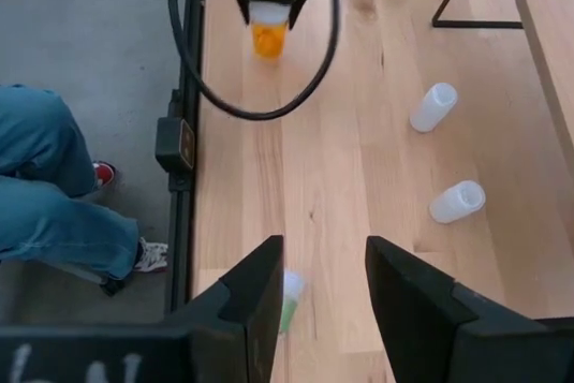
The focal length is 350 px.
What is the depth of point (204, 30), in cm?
45.9
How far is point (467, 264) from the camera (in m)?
0.385
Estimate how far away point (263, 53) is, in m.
0.427
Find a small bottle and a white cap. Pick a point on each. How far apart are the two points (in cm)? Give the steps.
Small bottle: pixel (461, 200), depth ~ 34.5 cm
White cap: pixel (294, 284), depth ~ 33.8 cm
Difference across the image ~ 18.5 cm
Depth difference = 34.5 - 33.8 = 0.7 cm
Total distance = sqrt(difference across the image**2 + depth difference**2) = sqrt(18.5**2 + 0.7**2) = 18.5 cm
